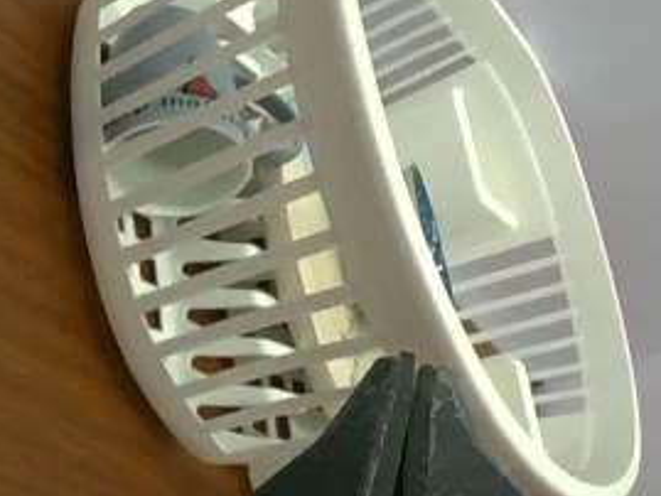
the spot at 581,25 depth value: 65 cm.
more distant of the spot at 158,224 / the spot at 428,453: The spot at 158,224.
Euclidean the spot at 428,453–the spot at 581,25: 60 cm.
